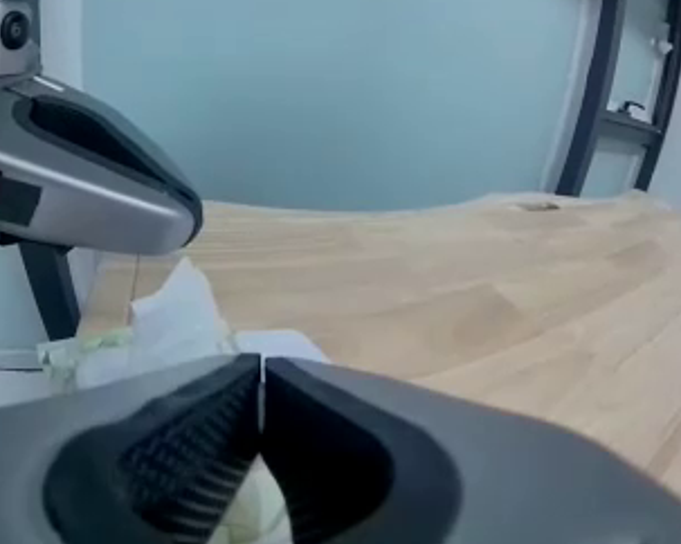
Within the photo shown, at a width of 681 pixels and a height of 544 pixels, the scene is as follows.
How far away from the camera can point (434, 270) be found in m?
0.378

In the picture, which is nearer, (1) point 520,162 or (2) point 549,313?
(2) point 549,313

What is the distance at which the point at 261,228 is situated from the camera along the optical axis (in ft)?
1.270

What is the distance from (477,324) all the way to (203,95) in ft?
2.137

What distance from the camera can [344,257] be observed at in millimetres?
367

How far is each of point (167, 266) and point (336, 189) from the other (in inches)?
25.79

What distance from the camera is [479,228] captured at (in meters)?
0.495

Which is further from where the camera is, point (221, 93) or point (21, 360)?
point (21, 360)

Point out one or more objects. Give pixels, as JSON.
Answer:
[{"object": "white wet wipe", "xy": [237, 538]}]

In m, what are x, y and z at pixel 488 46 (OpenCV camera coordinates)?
(0.455, -0.606, 0.829)

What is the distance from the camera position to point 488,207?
0.571m

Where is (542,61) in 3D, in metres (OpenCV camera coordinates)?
(0.702, -0.635, 0.947)

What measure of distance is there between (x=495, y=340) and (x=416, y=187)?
2.545 feet

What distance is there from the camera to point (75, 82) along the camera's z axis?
0.474m

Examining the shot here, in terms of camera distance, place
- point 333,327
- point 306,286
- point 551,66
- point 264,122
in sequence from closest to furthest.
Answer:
point 333,327 → point 306,286 → point 264,122 → point 551,66

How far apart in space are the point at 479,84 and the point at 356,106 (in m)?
0.412

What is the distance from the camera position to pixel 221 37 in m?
0.551

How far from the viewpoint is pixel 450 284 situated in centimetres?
36.0
